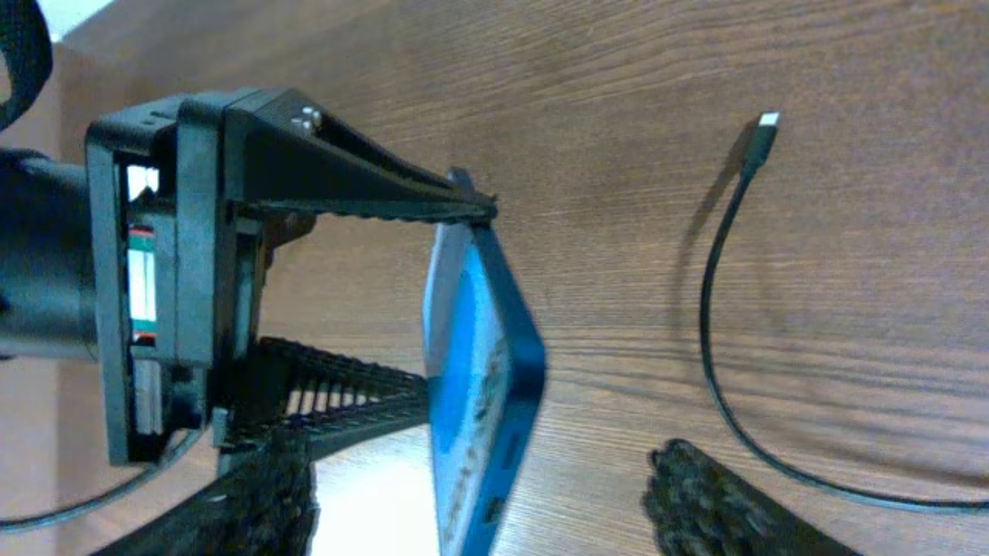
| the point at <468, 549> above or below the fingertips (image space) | below |
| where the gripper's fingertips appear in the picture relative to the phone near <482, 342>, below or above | below |
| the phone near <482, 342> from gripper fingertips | 0.034 m |
